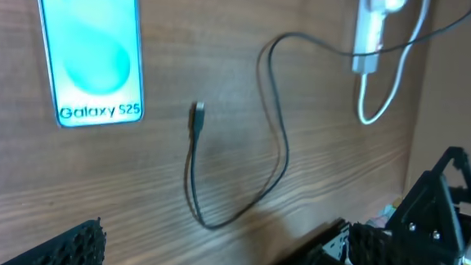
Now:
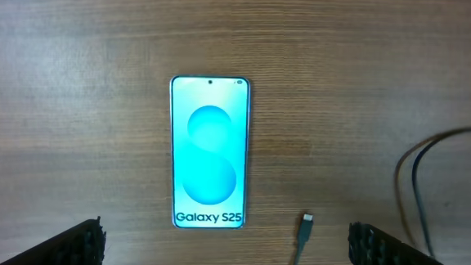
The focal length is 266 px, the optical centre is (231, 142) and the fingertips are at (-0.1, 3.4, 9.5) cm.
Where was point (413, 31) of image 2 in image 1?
out of view
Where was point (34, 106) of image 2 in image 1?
out of view
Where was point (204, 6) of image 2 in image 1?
out of view
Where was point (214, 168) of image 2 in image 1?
[102, 49]
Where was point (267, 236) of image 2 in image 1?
[166, 131]
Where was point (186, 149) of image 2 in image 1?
[65, 22]
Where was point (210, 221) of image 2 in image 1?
[105, 115]
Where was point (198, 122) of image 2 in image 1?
out of view
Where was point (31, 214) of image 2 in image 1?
out of view
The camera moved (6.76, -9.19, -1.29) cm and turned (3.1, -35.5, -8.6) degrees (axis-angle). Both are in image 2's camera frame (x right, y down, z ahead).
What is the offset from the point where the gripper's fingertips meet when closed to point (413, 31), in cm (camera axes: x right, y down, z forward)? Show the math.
Match in image 1: out of view, so can't triangulate
Depth by eye ≈ 24.7 cm
Right of the camera ≈ 17.1 cm
Down from the camera ≈ -10.5 cm
Offset = (right, down, depth) − fingertips = (17.1, -10.5, 24.7) − (-0.1, 3.4, 9.5) = (17.2, -13.9, 15.2) cm
Between the fingers? no
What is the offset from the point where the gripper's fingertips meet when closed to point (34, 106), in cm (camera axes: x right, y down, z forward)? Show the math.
Match in image 1: out of view, so can't triangulate
Depth by eye ≈ 24.0 cm
Right of the camera ≈ -18.0 cm
Down from the camera ≈ -3.3 cm
Offset = (right, down, depth) − fingertips = (-18.0, -3.3, 24.0) − (-0.1, 3.4, 9.5) = (-17.9, -6.7, 14.5) cm
Between the fingers? no
